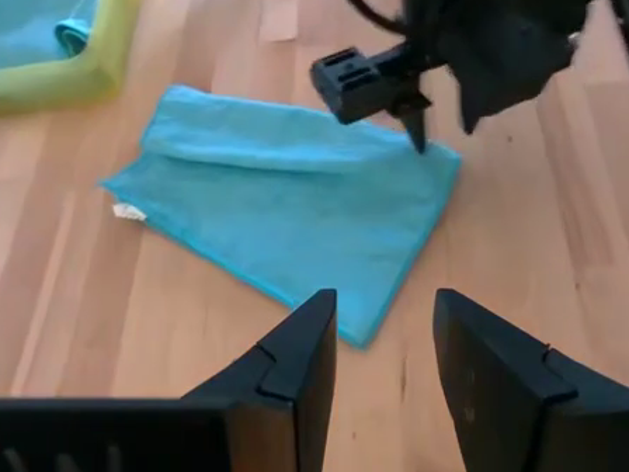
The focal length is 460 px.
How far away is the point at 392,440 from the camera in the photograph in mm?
323

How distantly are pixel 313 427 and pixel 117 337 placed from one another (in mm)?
368

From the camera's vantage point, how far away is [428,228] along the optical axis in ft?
1.26

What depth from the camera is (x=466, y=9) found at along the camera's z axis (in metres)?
0.26

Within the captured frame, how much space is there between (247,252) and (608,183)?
31.8cm

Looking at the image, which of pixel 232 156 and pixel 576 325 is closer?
pixel 576 325

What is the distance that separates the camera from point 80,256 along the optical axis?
0.45 meters

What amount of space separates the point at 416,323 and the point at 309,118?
228 millimetres

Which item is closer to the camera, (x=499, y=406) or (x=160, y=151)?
(x=499, y=406)

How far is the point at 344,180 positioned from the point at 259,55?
19.8 cm

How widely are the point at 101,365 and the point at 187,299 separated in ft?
0.29

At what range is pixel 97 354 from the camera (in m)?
0.40

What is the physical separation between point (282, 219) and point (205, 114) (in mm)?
156

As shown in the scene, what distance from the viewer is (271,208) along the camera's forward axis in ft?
1.39

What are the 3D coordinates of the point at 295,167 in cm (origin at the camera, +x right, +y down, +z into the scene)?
(-1.7, -6.4, 43.2)

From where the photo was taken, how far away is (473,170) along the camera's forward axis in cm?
40.1

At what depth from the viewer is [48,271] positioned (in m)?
0.44

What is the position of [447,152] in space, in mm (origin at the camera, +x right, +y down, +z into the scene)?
(121, -76, 406)

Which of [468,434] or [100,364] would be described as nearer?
[468,434]

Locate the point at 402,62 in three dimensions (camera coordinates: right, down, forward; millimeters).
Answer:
(58, -113, 294)

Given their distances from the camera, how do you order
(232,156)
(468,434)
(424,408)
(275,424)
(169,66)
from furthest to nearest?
(169,66), (232,156), (424,408), (468,434), (275,424)

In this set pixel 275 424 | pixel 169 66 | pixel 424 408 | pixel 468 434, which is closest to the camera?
pixel 275 424

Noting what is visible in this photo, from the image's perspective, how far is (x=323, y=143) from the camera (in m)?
0.44
